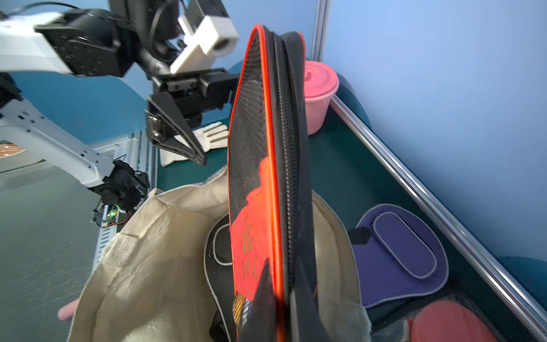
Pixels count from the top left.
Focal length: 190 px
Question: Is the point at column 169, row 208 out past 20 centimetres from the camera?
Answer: Yes

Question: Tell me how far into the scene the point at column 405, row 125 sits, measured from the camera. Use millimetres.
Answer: 545

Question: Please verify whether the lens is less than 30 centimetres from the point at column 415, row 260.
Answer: No

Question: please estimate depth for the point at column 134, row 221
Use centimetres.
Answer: 28.4

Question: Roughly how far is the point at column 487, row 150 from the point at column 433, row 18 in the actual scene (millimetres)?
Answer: 284

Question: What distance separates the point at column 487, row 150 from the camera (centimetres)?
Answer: 39.4

